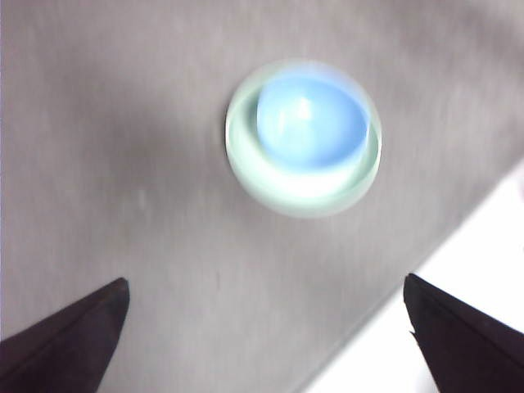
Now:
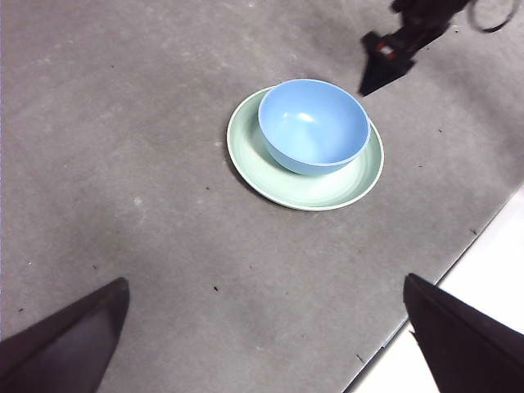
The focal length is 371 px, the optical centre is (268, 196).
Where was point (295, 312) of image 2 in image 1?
[290, 306]
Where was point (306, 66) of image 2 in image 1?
[307, 37]
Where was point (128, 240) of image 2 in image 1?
[137, 243]
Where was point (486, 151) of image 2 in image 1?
[484, 136]
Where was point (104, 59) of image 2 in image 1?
[92, 36]
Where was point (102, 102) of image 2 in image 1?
[96, 92]
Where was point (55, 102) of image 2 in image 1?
[48, 93]
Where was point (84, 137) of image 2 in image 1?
[83, 135]
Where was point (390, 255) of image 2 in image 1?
[378, 250]
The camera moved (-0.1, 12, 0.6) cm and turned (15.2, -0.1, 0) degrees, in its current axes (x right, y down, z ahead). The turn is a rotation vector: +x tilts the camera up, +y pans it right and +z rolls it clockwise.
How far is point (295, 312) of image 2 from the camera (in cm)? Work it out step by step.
Same point in image 1: (290, 306)
Lens distortion: small
With the camera's turn undone = (290, 306) rotated by (-15.2, 0.1, 0) degrees = (293, 425)
Shift in y = 425 - 312 = 113 px
Pixels from centre = 425 - 196 = 229 px
Depth = (focal length × move down - pixels from centre × move ahead) / shift = (371 × 12 - 229 × 0.6) / 113 = (4452 - 137.4) / 113 = 4314.6 / 113 = 38.2 cm
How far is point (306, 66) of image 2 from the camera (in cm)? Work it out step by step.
Same point in image 1: (307, 37)
Lens distortion: small
With the camera's turn undone = (307, 37) rotated by (-15.2, 0.1, 0) degrees = (305, 144)
Shift in y = 144 - 66 = 78 px
Pixels from centre = 144 - 196 = -52 px
Depth = (focal length × move down - pixels from centre × move ahead) / shift = (371 × 12 - (-52) × 0.6) / 78 = (4452 - (-31.2)) / 78 = 4483.2 / 78 = 57.5 cm
